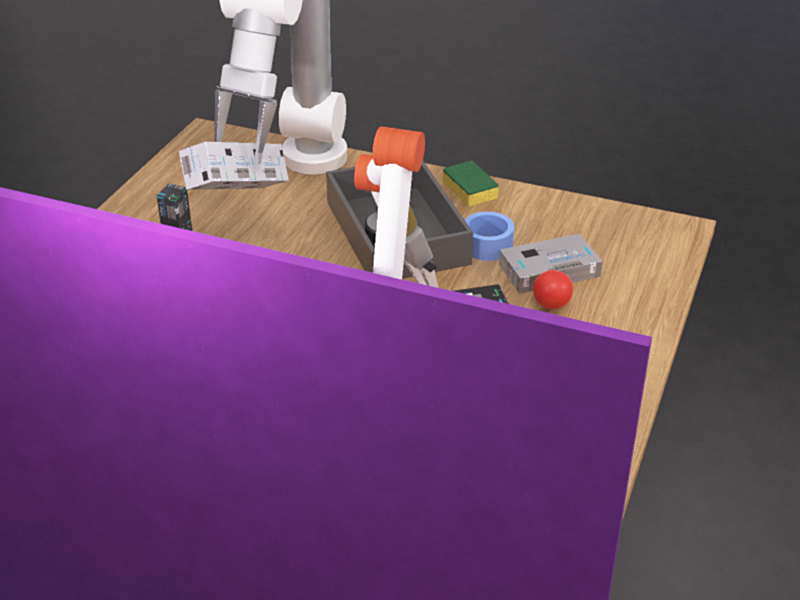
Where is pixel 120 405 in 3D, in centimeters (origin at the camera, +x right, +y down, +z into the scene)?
(-44.3, 16.7, 188.1)

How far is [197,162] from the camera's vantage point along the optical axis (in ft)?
6.649

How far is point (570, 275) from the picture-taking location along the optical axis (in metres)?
2.210

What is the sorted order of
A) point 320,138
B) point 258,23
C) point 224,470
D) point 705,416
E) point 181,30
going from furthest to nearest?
point 181,30 > point 705,416 > point 320,138 > point 258,23 > point 224,470

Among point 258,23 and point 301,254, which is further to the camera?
point 301,254

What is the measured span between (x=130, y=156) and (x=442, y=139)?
108.4 centimetres

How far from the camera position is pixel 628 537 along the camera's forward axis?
272.2cm

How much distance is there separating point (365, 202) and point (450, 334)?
37.07 inches

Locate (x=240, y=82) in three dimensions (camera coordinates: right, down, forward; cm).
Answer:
(-27.8, -37.9, 207.0)

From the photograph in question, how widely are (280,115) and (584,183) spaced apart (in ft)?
5.581

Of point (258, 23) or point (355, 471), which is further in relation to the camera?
point (258, 23)

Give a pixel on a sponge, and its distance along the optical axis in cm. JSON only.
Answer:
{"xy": [470, 183], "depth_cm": 243.9}

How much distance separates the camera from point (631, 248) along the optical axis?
2.312 m

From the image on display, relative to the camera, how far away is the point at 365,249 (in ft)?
7.260

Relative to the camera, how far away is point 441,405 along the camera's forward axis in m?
1.620

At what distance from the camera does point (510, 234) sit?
226.8cm

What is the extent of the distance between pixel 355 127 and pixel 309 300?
2722mm

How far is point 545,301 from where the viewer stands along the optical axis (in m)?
2.127
